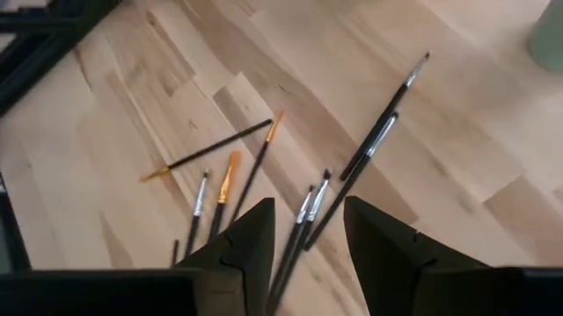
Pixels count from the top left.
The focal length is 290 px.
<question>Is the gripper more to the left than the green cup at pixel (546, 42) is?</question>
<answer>Yep.</answer>
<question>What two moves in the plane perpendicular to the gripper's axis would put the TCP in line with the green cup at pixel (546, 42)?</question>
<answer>Right by 0.187 meters, up by 0.063 meters.</answer>
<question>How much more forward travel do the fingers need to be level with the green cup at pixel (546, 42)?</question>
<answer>0.136 meters.</answer>
